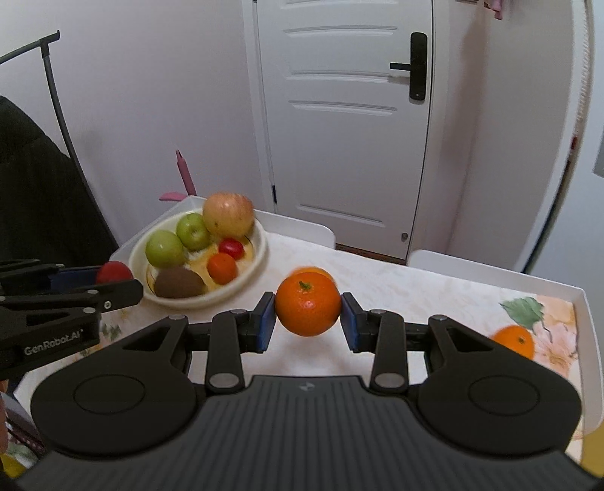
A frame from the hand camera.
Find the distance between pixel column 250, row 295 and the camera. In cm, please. roughly 33.9cm
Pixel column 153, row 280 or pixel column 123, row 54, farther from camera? pixel column 123, row 54
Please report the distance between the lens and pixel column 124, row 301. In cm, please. roughly 14.7cm
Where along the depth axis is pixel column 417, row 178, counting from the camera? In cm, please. roughly 115.6cm
